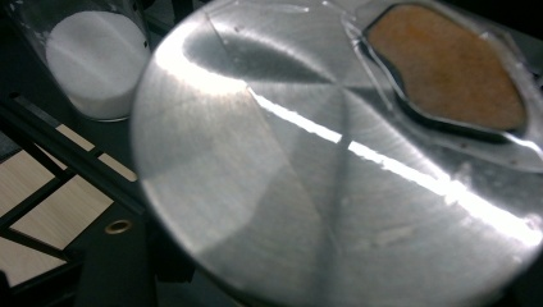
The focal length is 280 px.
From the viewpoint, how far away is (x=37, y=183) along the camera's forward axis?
0.526 m

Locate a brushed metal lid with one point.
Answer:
[333, 166]

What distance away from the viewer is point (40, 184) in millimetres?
525

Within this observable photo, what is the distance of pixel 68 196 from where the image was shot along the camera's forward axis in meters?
0.509

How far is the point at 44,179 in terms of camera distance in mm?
532

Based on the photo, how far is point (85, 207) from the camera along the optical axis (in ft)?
1.641

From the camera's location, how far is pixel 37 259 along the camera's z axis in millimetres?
447

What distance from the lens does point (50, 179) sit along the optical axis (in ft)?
1.751
